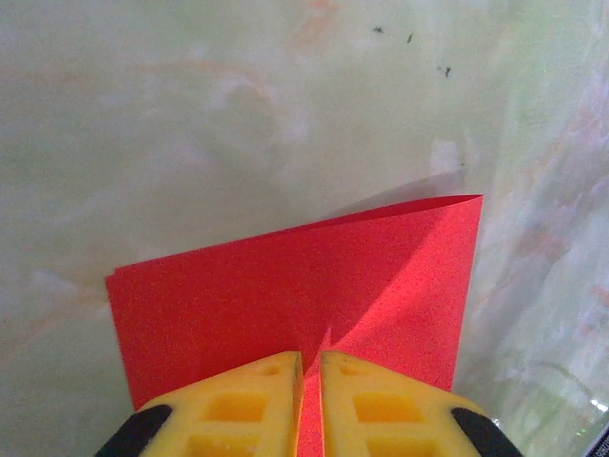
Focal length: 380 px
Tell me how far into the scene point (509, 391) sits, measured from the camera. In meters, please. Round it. Point (509, 391) sits about 0.18 meters away.
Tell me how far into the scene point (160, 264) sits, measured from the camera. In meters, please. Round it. Point (160, 264) sits about 0.07 meters away.
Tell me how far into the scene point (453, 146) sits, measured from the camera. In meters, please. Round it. Point (453, 146) sits about 0.11 meters away.
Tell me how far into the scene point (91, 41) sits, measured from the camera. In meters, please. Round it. Point (91, 41) sits about 0.05 meters away.
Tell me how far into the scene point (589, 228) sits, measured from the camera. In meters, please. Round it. Point (589, 228) sits about 0.19 meters away.
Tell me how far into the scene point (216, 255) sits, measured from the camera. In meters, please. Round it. Point (216, 255) sits about 0.07 meters away.
